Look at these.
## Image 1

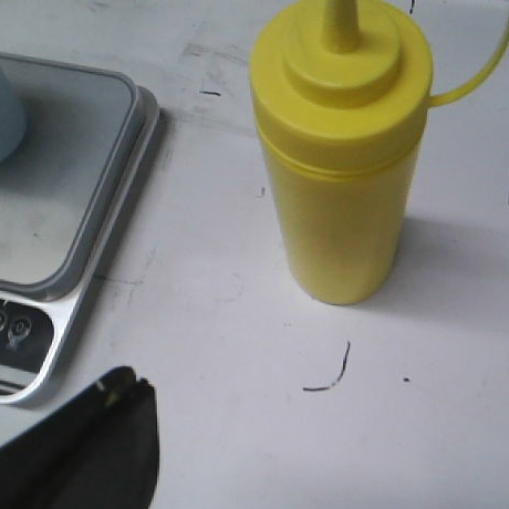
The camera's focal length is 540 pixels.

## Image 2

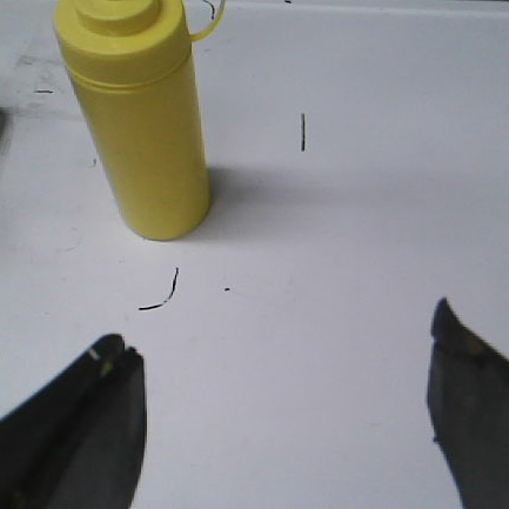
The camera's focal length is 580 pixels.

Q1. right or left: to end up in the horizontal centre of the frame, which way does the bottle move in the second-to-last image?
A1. Left.

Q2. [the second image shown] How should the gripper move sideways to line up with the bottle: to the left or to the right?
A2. Left.

